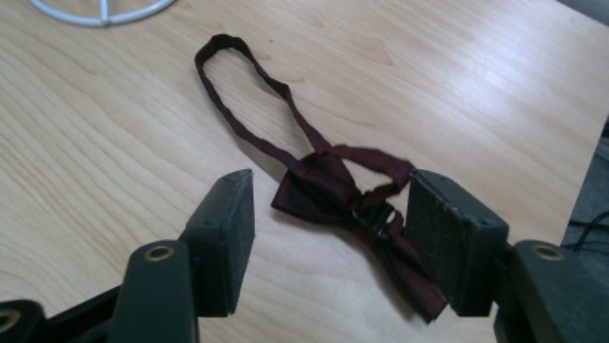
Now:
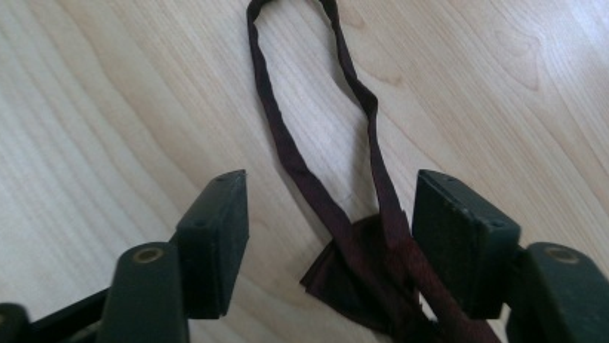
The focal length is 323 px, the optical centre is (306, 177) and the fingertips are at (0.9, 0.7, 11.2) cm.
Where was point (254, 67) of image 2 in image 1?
[207, 92]
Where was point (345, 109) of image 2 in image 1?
[272, 101]
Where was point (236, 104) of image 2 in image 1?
[199, 115]
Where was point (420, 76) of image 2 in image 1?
[315, 74]
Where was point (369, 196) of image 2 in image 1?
[305, 146]
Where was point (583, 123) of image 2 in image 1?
[431, 75]
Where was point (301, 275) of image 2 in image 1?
[270, 202]
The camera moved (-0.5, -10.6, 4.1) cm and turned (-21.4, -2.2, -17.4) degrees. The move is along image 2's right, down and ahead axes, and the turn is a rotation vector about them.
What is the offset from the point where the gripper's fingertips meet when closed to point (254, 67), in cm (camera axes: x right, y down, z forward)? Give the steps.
In image 1: (207, 92)
Lens distortion: small
Corrected for the turn = (207, 92) rotated by (21.4, 2.2, 17.4) degrees = (257, -87)
Disparity in y = -87 - 67 = -154 px
Pixels from centre = -87 - 177 = -264 px
Depth = (focal length * move down - pixels from centre * move ahead) / disparity = (323 * (-10.6) - (-264) * 4.1) / (-154) = (-3423.8 - (-1082.4)) / (-154) = -2341.4 / (-154) = 15.2 cm
Right of the camera = (x - centre x) * depth / focal length = (254 - 306) * 15.2 / 323 = -2.4 cm
Down from the camera = (y - centre y) * depth / focal length = (67 - 177) * 15.2 / 323 = -5.2 cm
Offset = (right, down, depth) - fingertips = (-2.4, -5.2, 15.2) - (0.9, 0.7, 11.2) = (-3.3, -5.9, 4.0) cm
Between the fingers? no
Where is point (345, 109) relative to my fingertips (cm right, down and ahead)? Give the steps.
In image 1: (272, 101)
Lens distortion: small
Corrected for the turn = (272, 101) rotated by (21.4, 2.2, 17.4) degrees = (329, -50)
Disparity in y = -50 - 109 = -159 px
Pixels from centre = -50 - 177 = -227 px
Depth = (focal length * move down - pixels from centre * move ahead) / disparity = (323 * (-10.6) - (-227) * 4.1) / (-159) = (-3423.8 - (-930.7)) / (-159) = -2493.1 / (-159) = 15.7 cm
Right of the camera = (x - centre x) * depth / focal length = (345 - 306) * 15.7 / 323 = 1.9 cm
Down from the camera = (y - centre y) * depth / focal length = (109 - 177) * 15.7 / 323 = -3.3 cm
Offset = (right, down, depth) - fingertips = (1.9, -3.3, 15.7) - (0.9, 0.7, 11.2) = (1.0, -4.0, 4.5) cm
Between the fingers? no
